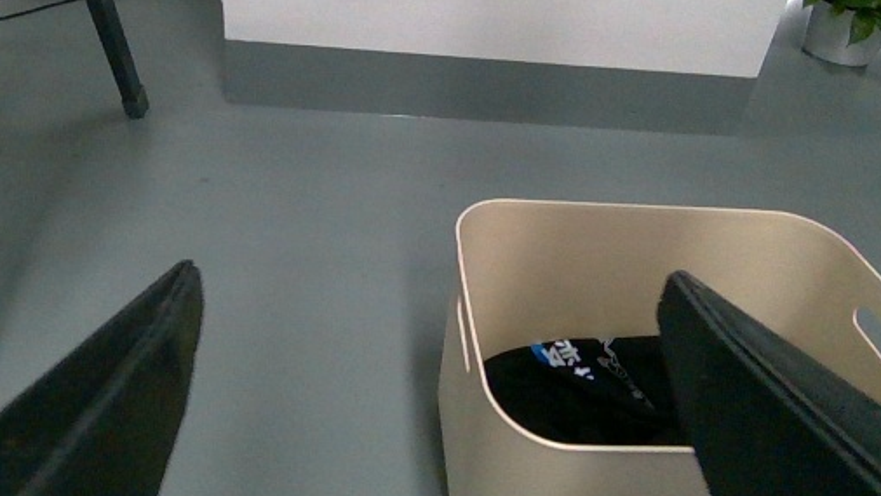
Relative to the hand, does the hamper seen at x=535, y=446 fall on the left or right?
Right for the hamper seen at x=535, y=446.
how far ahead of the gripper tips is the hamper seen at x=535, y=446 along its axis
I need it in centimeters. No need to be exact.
23cm forward.
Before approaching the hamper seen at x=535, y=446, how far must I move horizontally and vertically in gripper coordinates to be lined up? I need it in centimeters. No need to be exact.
It's 11cm right and 33cm down.
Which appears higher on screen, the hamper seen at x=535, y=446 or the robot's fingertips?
The robot's fingertips are higher in the picture.
